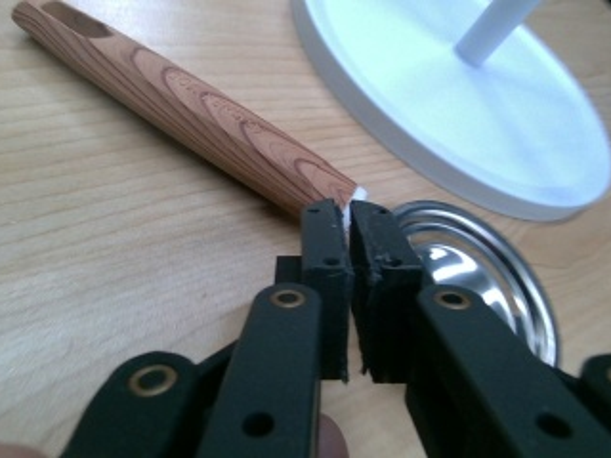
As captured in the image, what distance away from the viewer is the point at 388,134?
174mm

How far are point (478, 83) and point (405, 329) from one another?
194mm

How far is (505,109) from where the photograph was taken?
22.3 centimetres

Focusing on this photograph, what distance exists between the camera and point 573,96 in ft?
0.895

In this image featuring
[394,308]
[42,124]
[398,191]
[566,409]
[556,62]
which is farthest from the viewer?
[556,62]

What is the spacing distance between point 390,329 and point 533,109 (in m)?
0.216

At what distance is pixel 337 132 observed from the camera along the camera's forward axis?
0.170 metres

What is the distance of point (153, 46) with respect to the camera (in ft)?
0.500

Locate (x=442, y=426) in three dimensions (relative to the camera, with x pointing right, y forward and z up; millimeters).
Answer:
(22, 68, -33)

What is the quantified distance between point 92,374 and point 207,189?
6.1cm

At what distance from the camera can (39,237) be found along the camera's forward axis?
102 millimetres

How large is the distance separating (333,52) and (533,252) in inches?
4.90

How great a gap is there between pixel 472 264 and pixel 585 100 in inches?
8.28

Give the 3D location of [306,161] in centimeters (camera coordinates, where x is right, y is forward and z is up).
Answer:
(0.0, 11.5, 1.9)

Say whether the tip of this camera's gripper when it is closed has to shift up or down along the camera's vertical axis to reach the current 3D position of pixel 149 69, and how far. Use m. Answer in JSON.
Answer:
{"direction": "up", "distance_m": 0.049}

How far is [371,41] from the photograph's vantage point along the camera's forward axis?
20.1 centimetres

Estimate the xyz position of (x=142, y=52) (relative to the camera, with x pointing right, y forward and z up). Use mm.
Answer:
(-50, 125, 54)

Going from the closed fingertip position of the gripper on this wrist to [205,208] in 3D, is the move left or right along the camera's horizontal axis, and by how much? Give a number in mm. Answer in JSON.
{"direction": "left", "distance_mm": 39}

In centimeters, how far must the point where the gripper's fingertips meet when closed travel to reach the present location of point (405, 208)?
4.3

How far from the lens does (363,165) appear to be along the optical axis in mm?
167

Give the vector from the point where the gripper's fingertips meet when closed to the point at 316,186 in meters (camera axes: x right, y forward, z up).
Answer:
(-0.006, 0.001, 0.014)

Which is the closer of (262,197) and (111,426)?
(111,426)

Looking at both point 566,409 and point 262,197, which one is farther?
point 262,197

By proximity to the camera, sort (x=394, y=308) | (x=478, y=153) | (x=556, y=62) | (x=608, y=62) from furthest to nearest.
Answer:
(x=608, y=62)
(x=556, y=62)
(x=478, y=153)
(x=394, y=308)

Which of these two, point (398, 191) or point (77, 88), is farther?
point (398, 191)

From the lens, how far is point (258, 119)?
0.118 metres

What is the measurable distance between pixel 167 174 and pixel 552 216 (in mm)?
174
